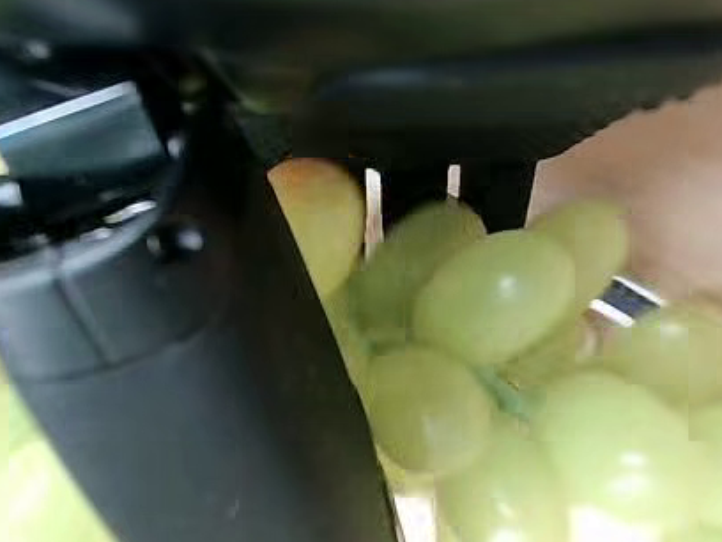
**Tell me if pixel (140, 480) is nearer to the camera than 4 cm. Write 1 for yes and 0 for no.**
0

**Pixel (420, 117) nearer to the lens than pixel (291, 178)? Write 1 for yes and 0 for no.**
1

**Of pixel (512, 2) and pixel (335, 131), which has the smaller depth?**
Pixel (512, 2).

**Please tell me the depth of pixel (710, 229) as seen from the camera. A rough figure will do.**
14 cm.

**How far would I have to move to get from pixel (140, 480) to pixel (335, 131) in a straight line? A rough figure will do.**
5 cm.

